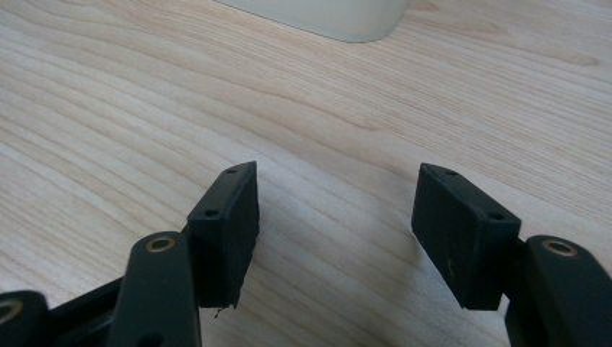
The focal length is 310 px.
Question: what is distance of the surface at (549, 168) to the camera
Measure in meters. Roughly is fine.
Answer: Its depth is about 0.13m.

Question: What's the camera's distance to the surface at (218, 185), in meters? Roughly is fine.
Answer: 0.08m, roughly.

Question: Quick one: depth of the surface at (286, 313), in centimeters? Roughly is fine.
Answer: Roughly 10cm from the viewpoint.

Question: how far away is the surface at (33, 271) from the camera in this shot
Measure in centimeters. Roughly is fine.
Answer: About 10cm from the camera.

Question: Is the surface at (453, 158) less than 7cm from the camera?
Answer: No.

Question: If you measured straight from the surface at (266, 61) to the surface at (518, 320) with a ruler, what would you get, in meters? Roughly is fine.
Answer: The distance is about 0.13m.

